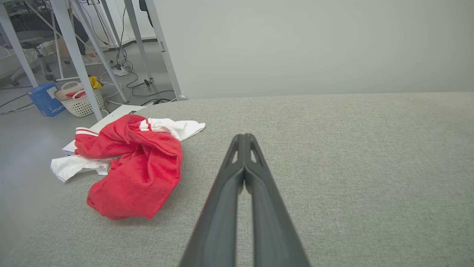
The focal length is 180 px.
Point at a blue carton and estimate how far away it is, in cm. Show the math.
Pixel: (40, 94)
Edges: (39, 85), (54, 115)
Size in pixels = √((54 - 39)² + (115 - 85)²) = 34 px
Actual size ≈ 21.9 cm
Distance from the camera = focal length × actual size / size in pixels = 180 × 21.9 / 34 = 115.9 cm
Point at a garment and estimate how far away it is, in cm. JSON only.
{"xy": [130, 194], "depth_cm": 19.8}
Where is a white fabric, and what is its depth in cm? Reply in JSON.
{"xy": [69, 165], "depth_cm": 31.1}
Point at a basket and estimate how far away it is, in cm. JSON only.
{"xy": [78, 106], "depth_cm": 114.1}
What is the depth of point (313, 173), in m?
0.25
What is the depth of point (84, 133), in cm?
32.3
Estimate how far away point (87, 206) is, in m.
0.25
